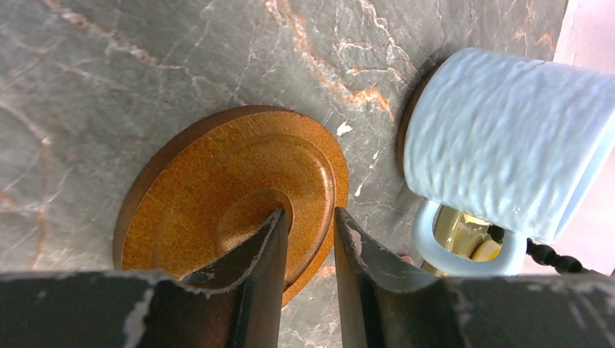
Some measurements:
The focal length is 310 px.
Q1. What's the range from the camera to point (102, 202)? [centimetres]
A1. about 10.0 centimetres

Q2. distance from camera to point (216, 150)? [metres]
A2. about 0.110 metres

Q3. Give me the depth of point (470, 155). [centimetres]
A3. about 16.0 centimetres

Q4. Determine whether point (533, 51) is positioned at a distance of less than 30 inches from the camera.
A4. yes

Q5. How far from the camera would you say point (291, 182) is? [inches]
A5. about 5.5 inches

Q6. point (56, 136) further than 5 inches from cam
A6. no

